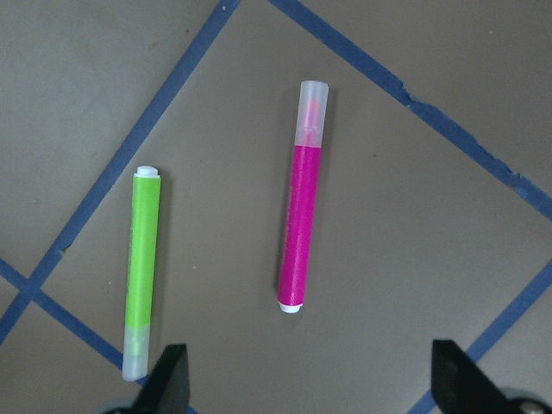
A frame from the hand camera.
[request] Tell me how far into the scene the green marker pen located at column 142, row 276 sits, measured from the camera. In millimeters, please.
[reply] Approx. 239 mm
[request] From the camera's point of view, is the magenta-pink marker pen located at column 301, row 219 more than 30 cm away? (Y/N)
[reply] N
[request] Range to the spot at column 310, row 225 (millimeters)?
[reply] Approx. 228 mm
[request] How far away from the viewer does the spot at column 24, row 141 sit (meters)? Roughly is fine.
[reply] Approx. 0.25 m
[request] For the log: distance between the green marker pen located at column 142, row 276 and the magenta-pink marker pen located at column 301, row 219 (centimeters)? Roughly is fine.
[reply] Approx. 10 cm
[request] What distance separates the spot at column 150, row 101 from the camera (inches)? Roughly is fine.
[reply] Approx. 9 in
